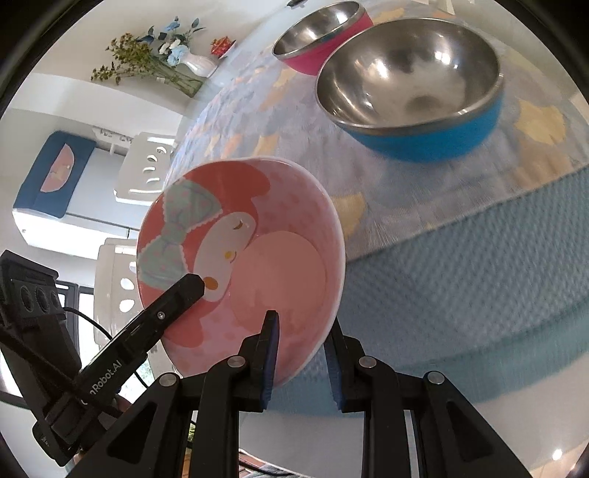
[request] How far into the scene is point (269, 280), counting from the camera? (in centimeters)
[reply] 16.4
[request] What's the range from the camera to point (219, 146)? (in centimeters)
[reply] 35.4
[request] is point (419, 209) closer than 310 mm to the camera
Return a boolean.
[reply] true
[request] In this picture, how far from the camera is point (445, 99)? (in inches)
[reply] 4.4
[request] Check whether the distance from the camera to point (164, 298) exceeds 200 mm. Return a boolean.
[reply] false
